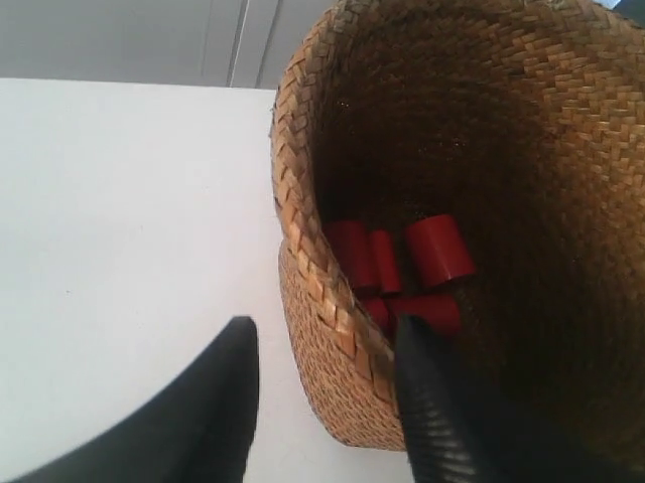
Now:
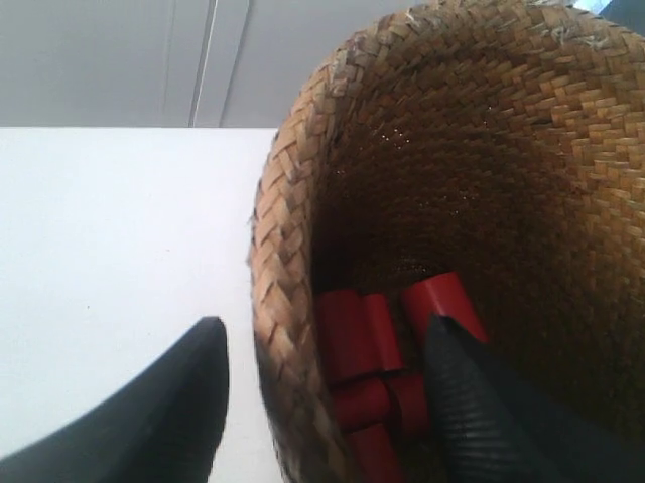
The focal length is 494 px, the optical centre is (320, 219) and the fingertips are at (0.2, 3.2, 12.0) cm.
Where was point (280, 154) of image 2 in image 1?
[293, 67]
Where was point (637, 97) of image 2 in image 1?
[592, 50]
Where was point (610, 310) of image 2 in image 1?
[577, 239]
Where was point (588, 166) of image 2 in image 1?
[556, 112]
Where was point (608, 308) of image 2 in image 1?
[576, 238]
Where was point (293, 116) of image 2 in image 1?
[304, 43]
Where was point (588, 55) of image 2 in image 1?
[549, 15]
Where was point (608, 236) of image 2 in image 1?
[575, 175]
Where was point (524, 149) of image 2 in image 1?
[503, 97]
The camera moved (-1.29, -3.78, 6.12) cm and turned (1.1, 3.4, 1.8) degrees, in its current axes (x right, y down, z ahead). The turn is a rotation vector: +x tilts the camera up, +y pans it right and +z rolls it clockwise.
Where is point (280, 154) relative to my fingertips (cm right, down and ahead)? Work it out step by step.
Same point in image 1: (293, 67)
Lens distortion: small
With the camera's turn undone = (293, 67) rotated by (-1.1, -3.4, -1.8) degrees = (259, 78)
Shift in y = 78 − 154 = -76 px
Pixels from centre = 78 − 219 = -141 px
Depth = (focal length × move down − pixels from centre × move ahead) / shift = (494 × (-3.78) − (-141) × 6.12) / (-76) = (-1867.32 − (-862.92)) / (-76) = -1004.4 / (-76) = 13.2 cm
Right of the camera = (x − centre x) × depth / focal length = (280 − 320) × 13.2 / 494 = -1.1 cm
Down from the camera = (y − centre y) × depth / focal length = (154 − 219) × 13.2 / 494 = -1.7 cm
Offset = (right, down, depth) − fingertips = (-1.1, -1.7, 13.2) − (0.2, 3.2, 12.0) = (-1.3, -4.9, 1.2) cm
Between the fingers? no
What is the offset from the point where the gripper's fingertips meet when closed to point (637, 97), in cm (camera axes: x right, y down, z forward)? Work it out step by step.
Same point in image 1: (592, 50)
Lens distortion: small
With the camera's turn undone = (592, 50) rotated by (-1.1, -3.4, -1.8) degrees = (548, 58)
Shift in x = 548 − 637 = -89 px
Pixels from centre = 548 − 320 = 228 px
Depth = (focal length × move right − pixels from centre × move ahead) / shift = (494 × (-1.29) − 228 × 6.12) / (-89) = (-637.26 − 1395.36) / (-89) = -2032.62 / (-89) = 22.8 cm
Right of the camera ≈ 14.4 cm
Down from the camera ≈ -5.6 cm
Offset = (right, down, depth) − fingertips = (14.4, -5.6, 22.8) − (0.2, 3.2, 12.0) = (14.2, -8.8, 10.8) cm
Between the fingers? no
